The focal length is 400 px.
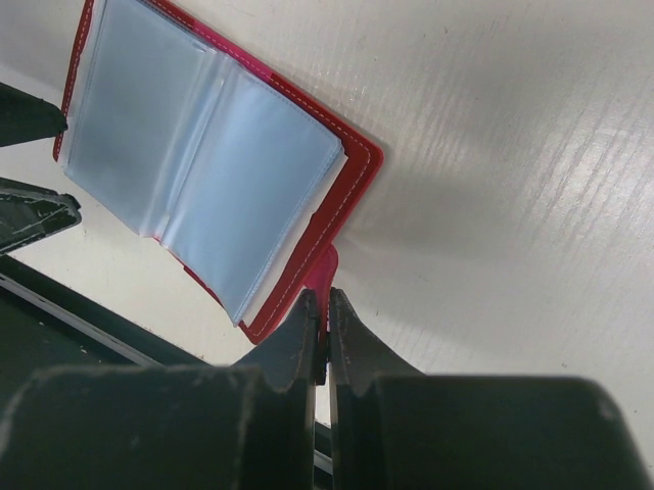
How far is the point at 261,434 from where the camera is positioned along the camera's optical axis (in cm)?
3.7

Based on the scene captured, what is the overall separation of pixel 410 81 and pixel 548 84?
0.046 m

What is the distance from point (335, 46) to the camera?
15.3 cm

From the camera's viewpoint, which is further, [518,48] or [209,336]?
[209,336]

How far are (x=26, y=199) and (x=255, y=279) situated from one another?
0.292ft

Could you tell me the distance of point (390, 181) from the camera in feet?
0.517

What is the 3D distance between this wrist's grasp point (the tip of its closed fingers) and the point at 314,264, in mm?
21

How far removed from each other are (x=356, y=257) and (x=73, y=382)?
0.142 m

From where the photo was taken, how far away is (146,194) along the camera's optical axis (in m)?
0.194

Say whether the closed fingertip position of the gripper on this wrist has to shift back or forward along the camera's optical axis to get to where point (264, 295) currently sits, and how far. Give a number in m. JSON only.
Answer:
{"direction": "forward", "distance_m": 0.029}

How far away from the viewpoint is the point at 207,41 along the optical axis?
0.167 meters

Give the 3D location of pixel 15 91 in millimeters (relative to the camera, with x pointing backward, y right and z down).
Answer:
(-177, -140, -71)

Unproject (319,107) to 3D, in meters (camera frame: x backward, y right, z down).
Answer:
(-0.158, -0.003, -0.057)

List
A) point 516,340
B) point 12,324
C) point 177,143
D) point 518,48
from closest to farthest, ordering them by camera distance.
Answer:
point 518,48
point 516,340
point 177,143
point 12,324

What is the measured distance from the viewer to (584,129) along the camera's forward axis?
0.428 ft

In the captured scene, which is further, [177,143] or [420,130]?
[177,143]

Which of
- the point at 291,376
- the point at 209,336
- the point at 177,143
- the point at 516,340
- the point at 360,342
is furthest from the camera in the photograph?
the point at 209,336

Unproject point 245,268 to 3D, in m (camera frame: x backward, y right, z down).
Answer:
(-0.178, -0.037, 0.008)

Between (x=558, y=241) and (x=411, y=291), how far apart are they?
57 mm

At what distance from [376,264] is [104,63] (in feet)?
0.525

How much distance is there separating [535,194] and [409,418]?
13.2 cm

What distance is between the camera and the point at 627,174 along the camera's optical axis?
12.9cm

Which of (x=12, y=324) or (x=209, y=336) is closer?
(x=209, y=336)

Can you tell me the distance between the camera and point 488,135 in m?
0.141

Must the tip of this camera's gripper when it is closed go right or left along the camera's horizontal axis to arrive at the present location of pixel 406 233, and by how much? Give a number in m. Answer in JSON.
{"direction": "right", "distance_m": 0.033}

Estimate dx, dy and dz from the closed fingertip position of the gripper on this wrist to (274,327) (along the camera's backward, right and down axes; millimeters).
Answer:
(-32, -23, 17)

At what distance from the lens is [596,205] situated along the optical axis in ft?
0.441
